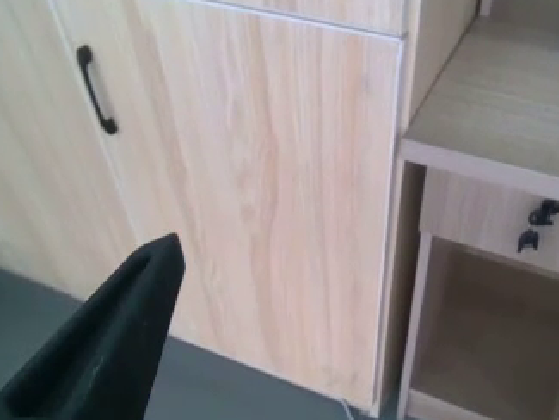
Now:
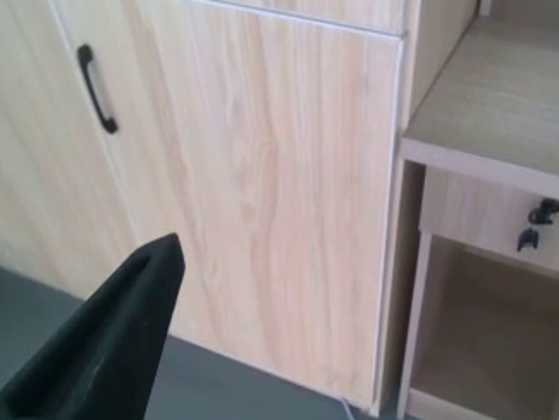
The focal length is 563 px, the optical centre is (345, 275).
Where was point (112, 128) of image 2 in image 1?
[112, 129]
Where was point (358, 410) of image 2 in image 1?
[358, 411]
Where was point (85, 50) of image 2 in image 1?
[84, 51]
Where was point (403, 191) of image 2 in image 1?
[403, 193]
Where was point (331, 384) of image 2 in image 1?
[331, 385]
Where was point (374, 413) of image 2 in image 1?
[374, 415]
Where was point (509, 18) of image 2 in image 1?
[510, 18]
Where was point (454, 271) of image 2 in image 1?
[455, 272]
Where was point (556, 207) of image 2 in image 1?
[556, 208]
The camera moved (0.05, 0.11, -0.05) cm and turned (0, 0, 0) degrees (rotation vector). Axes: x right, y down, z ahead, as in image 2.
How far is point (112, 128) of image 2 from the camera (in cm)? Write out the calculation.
In image 1: (112, 129)
Lens distortion: small
Without the rotation = (112, 129) rotated by (0, 0, 0) degrees = (112, 129)
Shift in y = 129 - 128 = 1 px, too small to triangulate
Depth ≈ 67.2 cm
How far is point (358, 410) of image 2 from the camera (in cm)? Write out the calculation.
In image 1: (358, 411)
Lens distortion: small
Without the rotation = (358, 411) rotated by (0, 0, 0) degrees = (358, 411)
Shift in y = 411 - 410 = 1 px, too small to triangulate
Depth ≈ 97.6 cm
